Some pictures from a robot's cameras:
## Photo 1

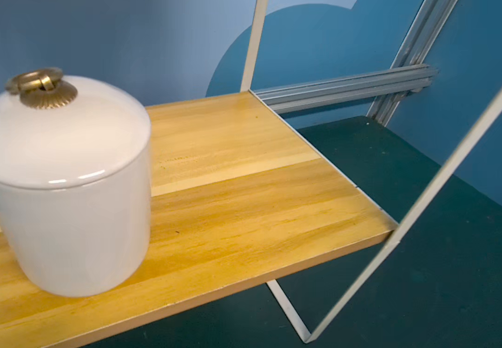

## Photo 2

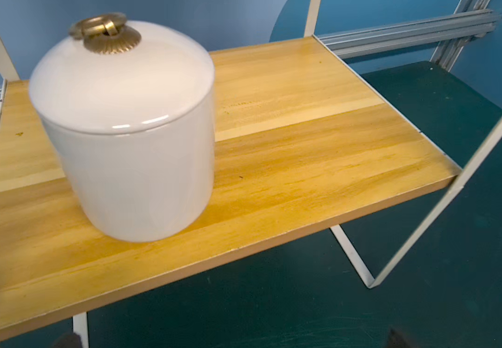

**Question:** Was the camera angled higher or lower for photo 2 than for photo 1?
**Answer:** Lower.

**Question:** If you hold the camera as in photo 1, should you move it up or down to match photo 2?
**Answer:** Down.

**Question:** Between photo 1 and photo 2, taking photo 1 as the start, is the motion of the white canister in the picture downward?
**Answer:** No.

